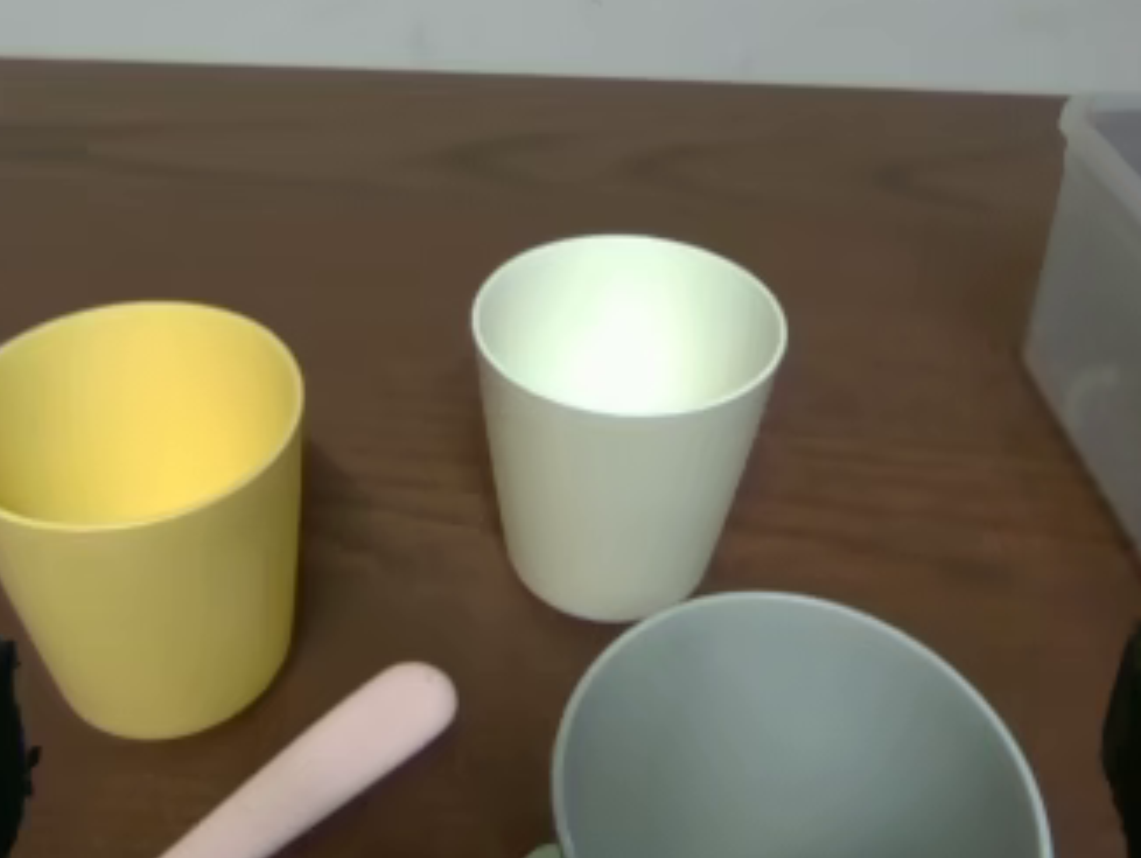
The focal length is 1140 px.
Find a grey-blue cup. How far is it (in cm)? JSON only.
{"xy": [789, 768], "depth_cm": 21.9}
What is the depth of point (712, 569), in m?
0.324
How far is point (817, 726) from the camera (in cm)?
21.2
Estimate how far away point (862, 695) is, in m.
0.205
